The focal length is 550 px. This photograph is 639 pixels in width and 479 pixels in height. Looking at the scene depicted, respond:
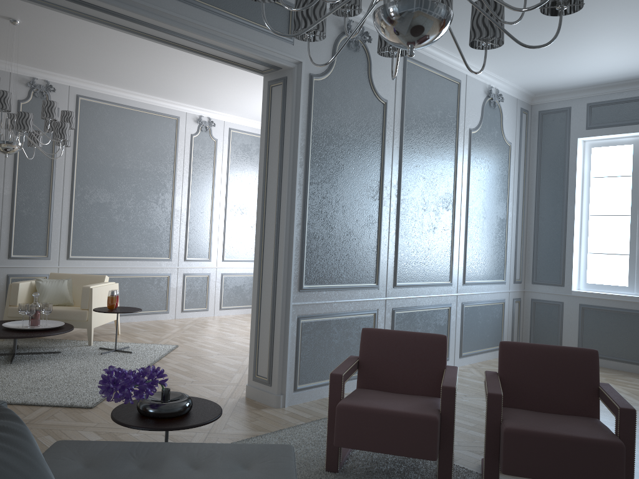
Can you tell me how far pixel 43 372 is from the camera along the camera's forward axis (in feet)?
13.4

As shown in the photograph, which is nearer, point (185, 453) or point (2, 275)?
point (185, 453)

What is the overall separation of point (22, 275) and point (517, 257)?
5.17 m

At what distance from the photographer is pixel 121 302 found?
21.5 ft

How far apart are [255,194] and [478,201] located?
3651mm

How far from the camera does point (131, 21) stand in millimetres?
2887

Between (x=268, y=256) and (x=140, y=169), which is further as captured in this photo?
(x=140, y=169)

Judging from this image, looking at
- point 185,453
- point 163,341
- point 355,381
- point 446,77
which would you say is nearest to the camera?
point 185,453

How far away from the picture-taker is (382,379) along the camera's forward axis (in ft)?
9.35

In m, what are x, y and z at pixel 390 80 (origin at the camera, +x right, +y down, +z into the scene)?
(0.54, -1.15, 4.25)

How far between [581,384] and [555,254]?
11.1ft

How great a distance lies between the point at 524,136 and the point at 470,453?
12.8 feet

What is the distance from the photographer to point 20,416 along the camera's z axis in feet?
10.3

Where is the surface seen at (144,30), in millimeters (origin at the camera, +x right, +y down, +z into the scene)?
(-961, -1096, 3037)

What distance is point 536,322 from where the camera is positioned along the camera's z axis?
5.81 metres

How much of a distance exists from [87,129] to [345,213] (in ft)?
12.4

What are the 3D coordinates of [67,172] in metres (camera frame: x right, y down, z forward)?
(-2.78, -0.63, 6.10)

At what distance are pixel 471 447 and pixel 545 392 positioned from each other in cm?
61

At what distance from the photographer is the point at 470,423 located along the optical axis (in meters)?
3.40

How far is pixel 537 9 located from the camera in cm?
381

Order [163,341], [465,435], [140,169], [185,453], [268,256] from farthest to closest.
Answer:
[140,169], [163,341], [268,256], [465,435], [185,453]

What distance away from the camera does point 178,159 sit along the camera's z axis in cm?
707
